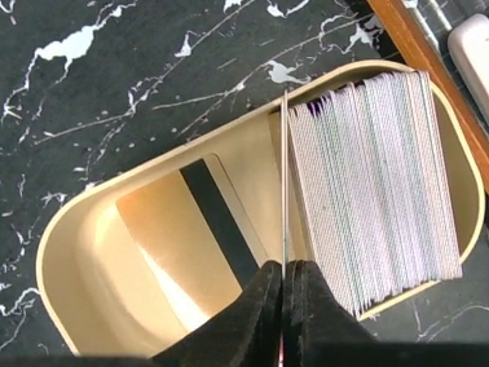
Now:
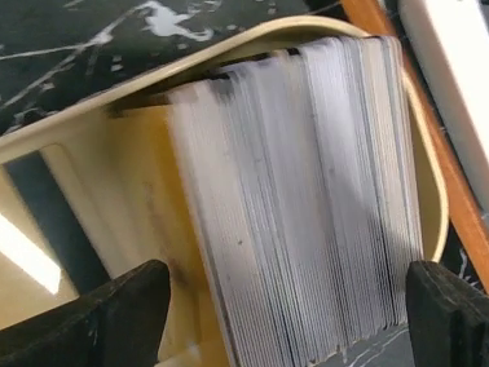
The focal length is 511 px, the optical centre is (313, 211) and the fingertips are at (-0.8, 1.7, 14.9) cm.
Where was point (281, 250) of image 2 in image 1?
[350, 215]
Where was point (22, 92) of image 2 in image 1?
[190, 124]
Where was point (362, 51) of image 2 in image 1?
[405, 80]
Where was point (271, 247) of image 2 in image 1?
[343, 212]
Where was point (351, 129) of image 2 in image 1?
[398, 134]
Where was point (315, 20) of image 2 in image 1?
[373, 62]
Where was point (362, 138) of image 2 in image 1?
[406, 140]
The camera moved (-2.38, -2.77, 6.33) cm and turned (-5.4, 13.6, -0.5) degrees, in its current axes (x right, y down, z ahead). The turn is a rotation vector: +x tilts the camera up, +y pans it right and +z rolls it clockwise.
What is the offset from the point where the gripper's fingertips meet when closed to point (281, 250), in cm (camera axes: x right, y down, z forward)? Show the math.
In image 1: (350, 215)
Lens distortion: small
With the camera's turn undone = (350, 215) rotated by (5.4, -13.6, 0.5) degrees = (228, 166)
Disparity in y = 166 - 250 = -84 px
Pixels from centre = 166 - 211 = -45 px
Depth = (focal length * move down - pixels from centre * move ahead) / disparity = (511 * (-2.77) - (-45) * 6.33) / (-84) = (-1415.47 - (-284.85)) / (-84) = -1130.62 / (-84) = 13.5 cm
Right of the camera = (x - centre x) * depth / focal length = (281 - 313) * 13.5 / 511 = -0.8 cm
Down from the camera = (y - centre y) * depth / focal length = (250 - 211) * 13.5 / 511 = 1.0 cm
Offset = (right, down, depth) - fingertips = (-0.8, 1.0, 13.5) - (-0.8, 1.7, 14.9) = (0.0, -0.7, -1.4) cm
Between the fingers? maybe
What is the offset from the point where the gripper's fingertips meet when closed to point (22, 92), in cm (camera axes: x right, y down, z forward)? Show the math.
In image 1: (190, 124)
Lens distortion: small
With the camera's turn undone = (190, 124) rotated by (5.4, -13.6, 0.5) degrees = (48, 61)
Disparity in y = 61 - 92 = -31 px
Pixels from centre = 61 - 211 = -150 px
Depth = (focal length * move down - pixels from centre * move ahead) / disparity = (511 * (-2.77) - (-150) * 6.33) / (-31) = (-1415.47 - (-949.5)) / (-31) = -465.97 / (-31) = 15.0 cm
Right of the camera ~ -8.7 cm
Down from the camera ~ -3.6 cm
Offset = (right, down, depth) - fingertips = (-8.7, -3.6, 15.0) - (-0.8, 1.7, 14.9) = (-7.9, -5.3, 0.1) cm
Between the fingers? no
